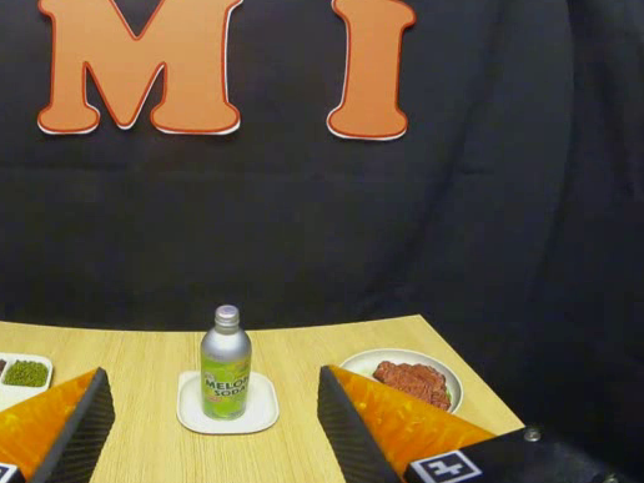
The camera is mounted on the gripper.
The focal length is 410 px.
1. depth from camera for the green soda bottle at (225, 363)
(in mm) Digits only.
433
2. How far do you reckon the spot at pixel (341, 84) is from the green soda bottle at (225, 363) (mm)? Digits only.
553
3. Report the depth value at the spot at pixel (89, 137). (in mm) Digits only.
614
